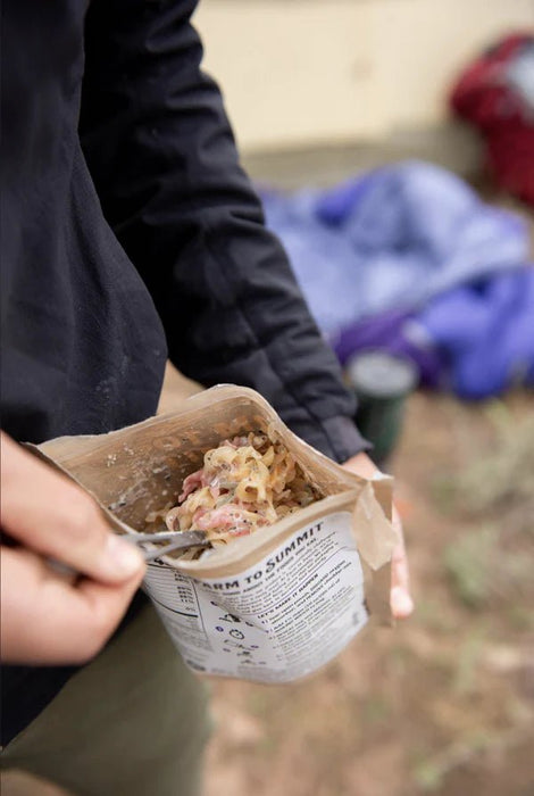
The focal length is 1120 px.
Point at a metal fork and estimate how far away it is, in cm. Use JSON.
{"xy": [150, 554], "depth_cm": 56.4}
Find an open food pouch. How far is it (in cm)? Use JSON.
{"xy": [252, 529], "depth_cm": 59.4}
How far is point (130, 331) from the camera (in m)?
0.626
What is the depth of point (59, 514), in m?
0.465
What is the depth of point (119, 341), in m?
0.619
